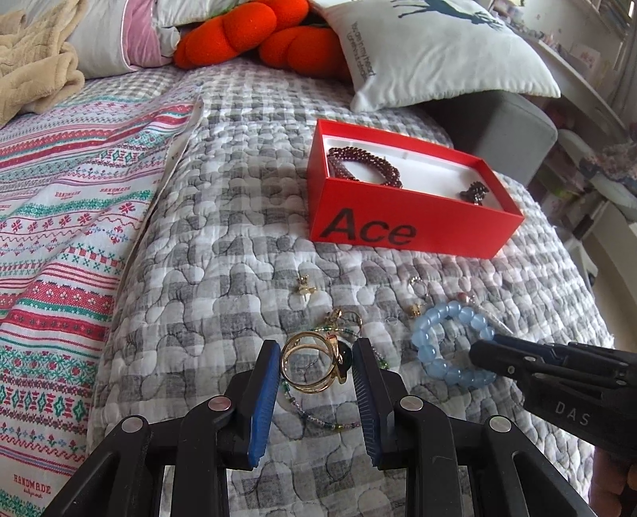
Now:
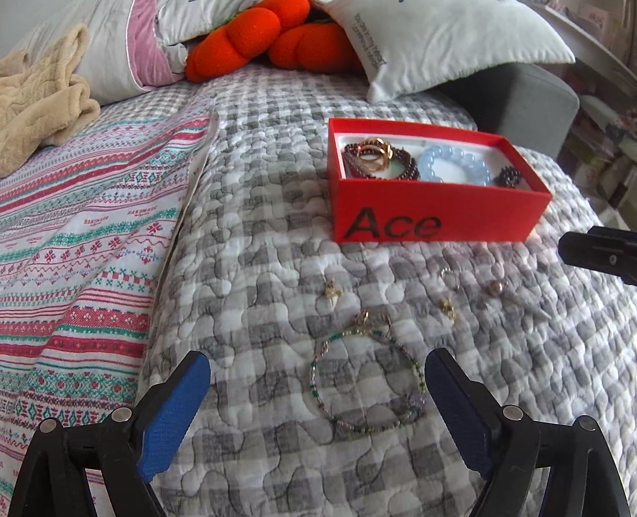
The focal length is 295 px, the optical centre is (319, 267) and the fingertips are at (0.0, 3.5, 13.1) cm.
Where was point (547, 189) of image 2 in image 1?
[519, 212]
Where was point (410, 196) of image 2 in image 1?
[389, 202]
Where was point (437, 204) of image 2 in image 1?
[414, 213]
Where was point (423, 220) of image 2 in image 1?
[398, 228]
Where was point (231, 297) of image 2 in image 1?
[204, 285]
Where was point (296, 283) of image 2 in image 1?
[269, 276]
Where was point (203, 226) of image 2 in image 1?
[179, 211]
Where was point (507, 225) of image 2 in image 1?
[477, 241]
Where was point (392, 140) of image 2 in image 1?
[375, 149]
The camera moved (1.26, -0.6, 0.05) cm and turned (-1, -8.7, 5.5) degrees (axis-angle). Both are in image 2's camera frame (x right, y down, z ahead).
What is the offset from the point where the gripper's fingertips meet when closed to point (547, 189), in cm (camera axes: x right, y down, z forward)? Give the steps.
In image 1: (519, 212)
Lens distortion: too large to triangulate
Estimated depth ≈ 18.4 cm
Right of the camera ≈ 18.9 cm
Down from the camera ≈ -6.5 cm
Offset = (right, down, depth) − fingertips = (18.9, -6.5, 18.4) − (0.0, 3.5, 13.1) = (18.9, -10.0, 5.3) cm
Between the fingers? no
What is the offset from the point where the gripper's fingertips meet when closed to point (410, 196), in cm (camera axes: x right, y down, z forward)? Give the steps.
In image 1: (389, 202)
Lens distortion: too large to triangulate
Estimated depth ≈ 18.3 cm
Right of the camera ≈ 5.9 cm
Down from the camera ≈ -4.7 cm
Offset = (right, down, depth) − fingertips = (5.9, -4.7, 18.3) − (0.0, 3.5, 13.1) = (5.9, -8.2, 5.2) cm
Between the fingers? no
